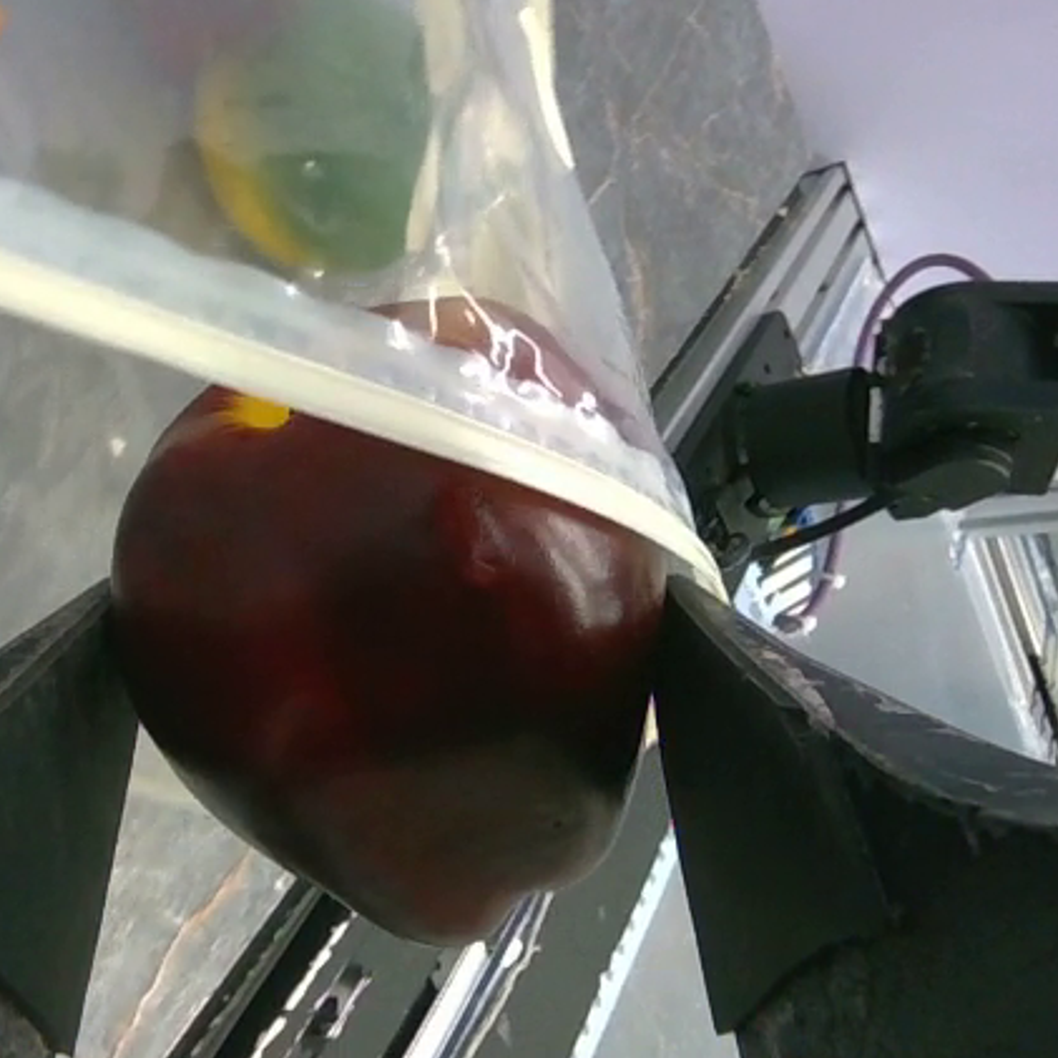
Please work out how wide the dark maroon apple at x=385, y=644 is. Give it in inches. Answer: 2.6 inches.
